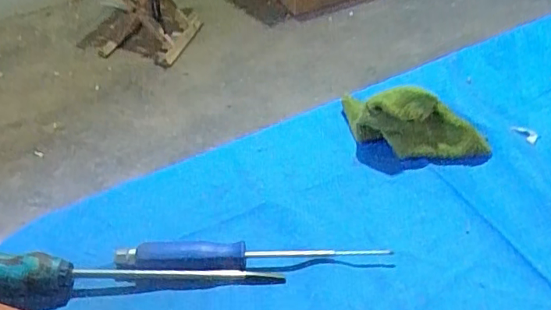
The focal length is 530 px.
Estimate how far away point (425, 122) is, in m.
0.438
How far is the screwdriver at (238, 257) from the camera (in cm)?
37.5
